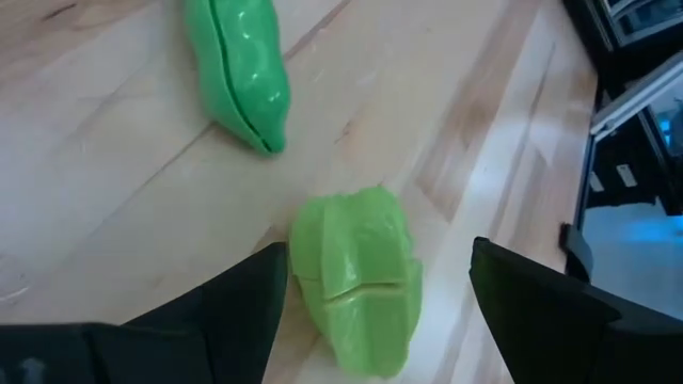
The side of the image the green pea pod must move toward to reach the light green toy pepper is the right.
The vertical direction in the picture that takes the light green toy pepper to the green pea pod is up.
